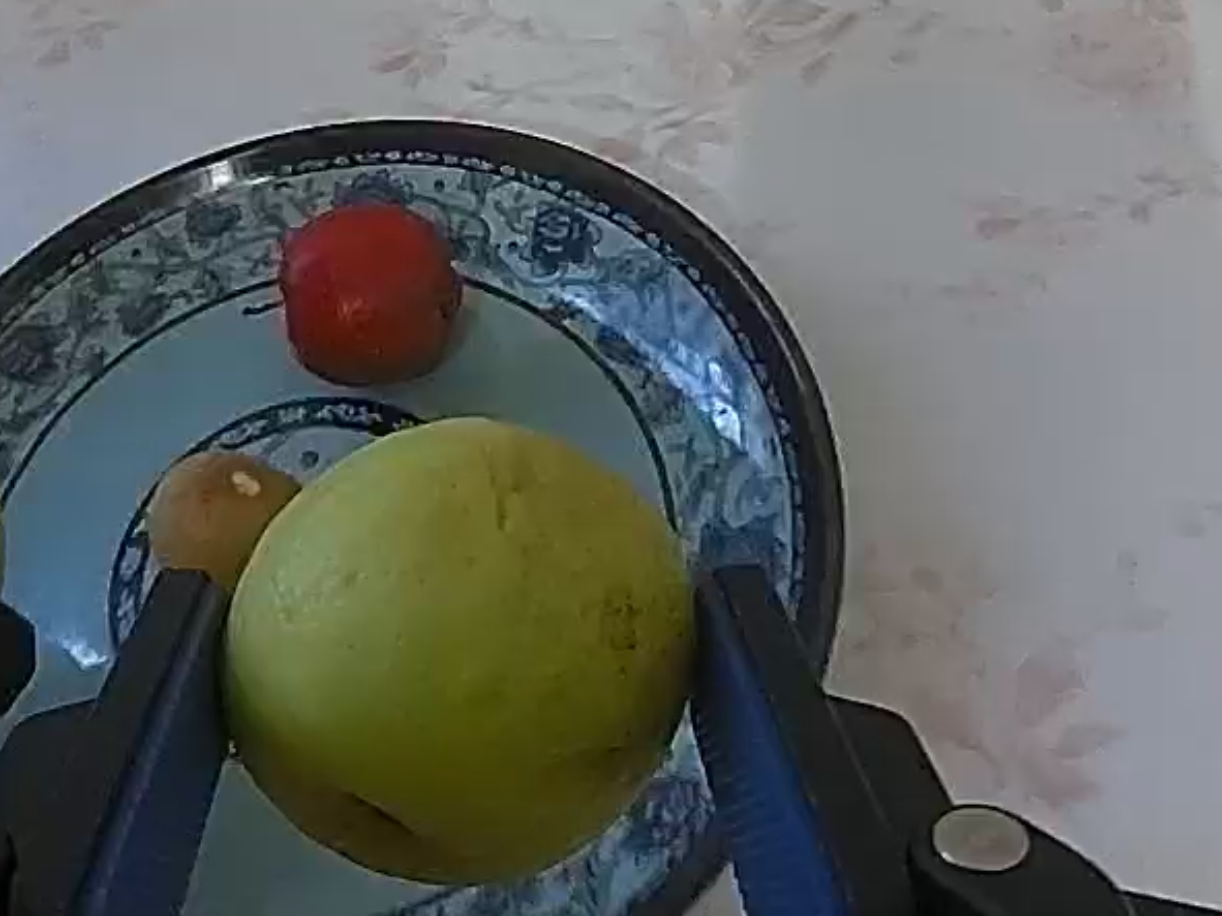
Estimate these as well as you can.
Question: To centre the red fruit @ [369, 278] by extending the frame, which side should I extend, left or right?
Answer: left

Question: With pixel x increasing to the right, is the image centre's x minus the red fruit @ [369, 278]'s x-coordinate positive or negative?
Answer: positive

